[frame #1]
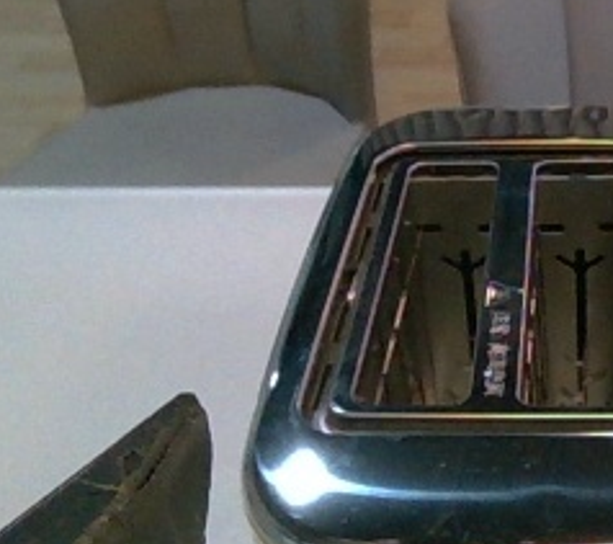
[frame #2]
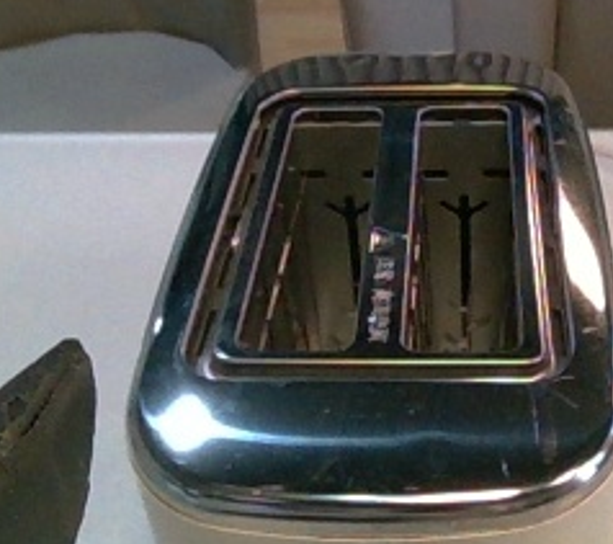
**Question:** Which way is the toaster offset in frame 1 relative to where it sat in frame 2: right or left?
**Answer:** right

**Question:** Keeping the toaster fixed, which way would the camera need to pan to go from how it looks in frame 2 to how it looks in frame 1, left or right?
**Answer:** left

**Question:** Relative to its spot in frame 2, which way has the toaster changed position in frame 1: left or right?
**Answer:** right

